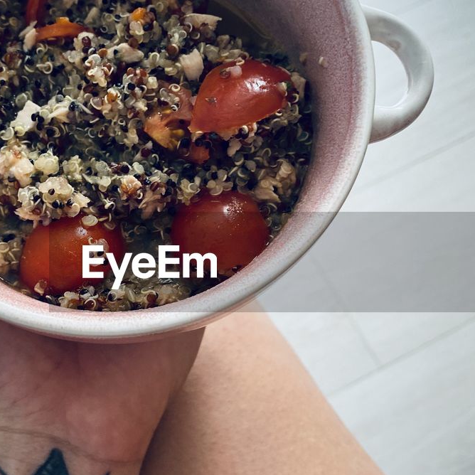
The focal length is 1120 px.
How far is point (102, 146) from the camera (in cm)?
30.1
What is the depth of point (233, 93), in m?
0.292
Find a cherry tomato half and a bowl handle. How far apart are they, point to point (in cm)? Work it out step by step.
Cherry tomato half: at (64, 252), depth ≈ 29.2 cm
Bowl handle: at (411, 66), depth ≈ 29.2 cm
Gap across the image ≈ 10.3 cm
Depth gap = 29.2 - 29.2 = 0.0 cm
Straight-line distance = √(gap across the image² + depth gap²) = √(10.3² + 0.0²) = 10.3 cm
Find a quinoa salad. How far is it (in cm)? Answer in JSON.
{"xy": [105, 130], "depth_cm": 29.9}
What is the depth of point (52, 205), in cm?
29.1
